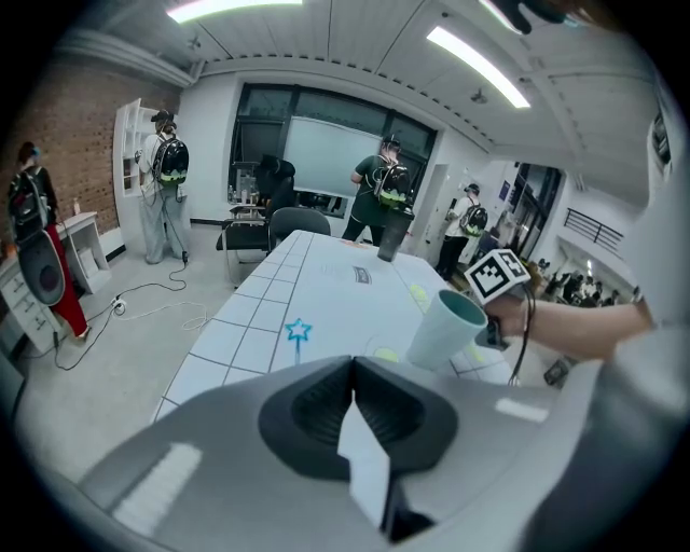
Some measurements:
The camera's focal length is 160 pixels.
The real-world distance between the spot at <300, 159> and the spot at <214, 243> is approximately 1.9m.
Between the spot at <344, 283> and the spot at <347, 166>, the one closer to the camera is the spot at <344, 283>.
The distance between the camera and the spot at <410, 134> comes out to 2.3m.
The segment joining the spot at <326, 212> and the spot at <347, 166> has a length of 0.9m.
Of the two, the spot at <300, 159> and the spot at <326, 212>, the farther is the spot at <326, 212>.
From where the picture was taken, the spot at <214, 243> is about 1.9m away.
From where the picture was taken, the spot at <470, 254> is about 2.8m away.
